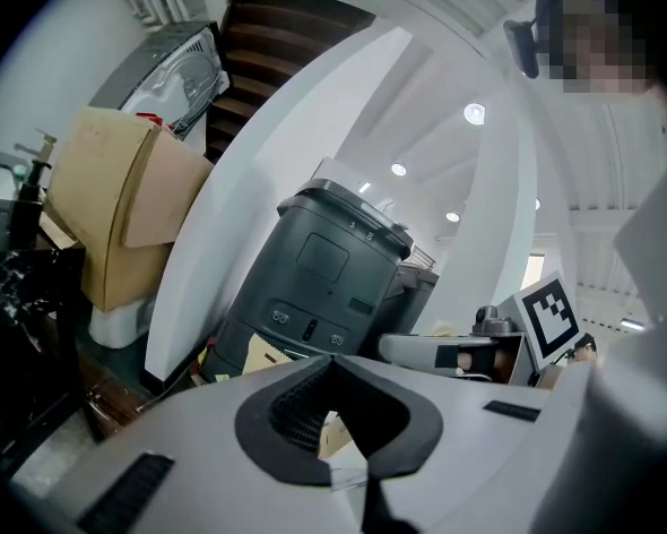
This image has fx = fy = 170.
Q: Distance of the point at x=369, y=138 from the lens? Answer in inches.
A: 180.0
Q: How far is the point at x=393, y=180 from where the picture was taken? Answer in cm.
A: 528.4
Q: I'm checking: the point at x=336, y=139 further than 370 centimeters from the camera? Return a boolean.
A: false
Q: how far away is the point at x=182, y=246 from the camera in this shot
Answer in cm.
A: 39.1
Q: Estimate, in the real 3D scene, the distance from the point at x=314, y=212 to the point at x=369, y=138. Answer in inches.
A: 223.2
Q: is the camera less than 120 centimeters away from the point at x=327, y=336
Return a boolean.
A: true
